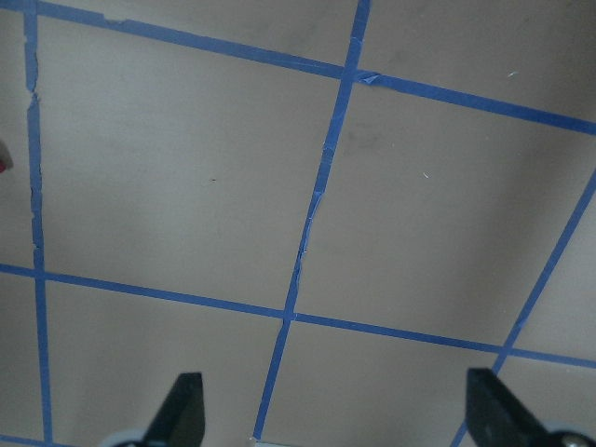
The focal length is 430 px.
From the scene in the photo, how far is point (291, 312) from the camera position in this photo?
435 mm

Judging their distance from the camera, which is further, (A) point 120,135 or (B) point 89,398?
(B) point 89,398

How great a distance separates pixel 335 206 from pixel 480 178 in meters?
0.128

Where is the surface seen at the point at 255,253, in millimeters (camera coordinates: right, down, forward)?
(-41, 27, 407)

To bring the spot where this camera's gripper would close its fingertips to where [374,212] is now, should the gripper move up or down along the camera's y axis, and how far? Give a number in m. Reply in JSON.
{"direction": "up", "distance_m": 0.069}

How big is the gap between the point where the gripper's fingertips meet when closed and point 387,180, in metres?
0.246

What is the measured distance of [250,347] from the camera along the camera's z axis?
0.454m

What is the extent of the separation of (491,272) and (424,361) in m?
0.123

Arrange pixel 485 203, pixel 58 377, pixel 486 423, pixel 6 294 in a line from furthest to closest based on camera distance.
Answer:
1. pixel 58 377
2. pixel 6 294
3. pixel 485 203
4. pixel 486 423

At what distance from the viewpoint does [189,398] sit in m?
0.128

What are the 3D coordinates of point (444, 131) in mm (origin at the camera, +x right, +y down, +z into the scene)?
(121, -77, 359)

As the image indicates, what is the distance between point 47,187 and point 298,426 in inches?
14.53

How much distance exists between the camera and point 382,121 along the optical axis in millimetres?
355

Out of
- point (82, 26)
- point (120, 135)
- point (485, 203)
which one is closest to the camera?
point (82, 26)

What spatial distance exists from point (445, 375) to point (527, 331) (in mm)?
98

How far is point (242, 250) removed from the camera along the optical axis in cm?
40.5

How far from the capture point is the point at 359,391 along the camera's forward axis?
1.584 ft

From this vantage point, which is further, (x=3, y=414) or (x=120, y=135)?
(x=3, y=414)

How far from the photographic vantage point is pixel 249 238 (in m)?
0.400

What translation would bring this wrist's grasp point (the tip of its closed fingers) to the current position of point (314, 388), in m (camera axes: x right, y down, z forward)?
(0.004, 0.125, 0.320)

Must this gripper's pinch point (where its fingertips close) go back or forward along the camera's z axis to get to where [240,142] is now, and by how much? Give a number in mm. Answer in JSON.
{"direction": "forward", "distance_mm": 200}

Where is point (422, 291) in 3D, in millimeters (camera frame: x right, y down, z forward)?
(121, 65, 426)

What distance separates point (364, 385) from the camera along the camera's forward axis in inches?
18.85

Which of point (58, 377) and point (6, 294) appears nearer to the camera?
point (6, 294)

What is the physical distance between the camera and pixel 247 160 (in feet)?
1.207

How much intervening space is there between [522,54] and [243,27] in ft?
0.709

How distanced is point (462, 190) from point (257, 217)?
0.602 ft
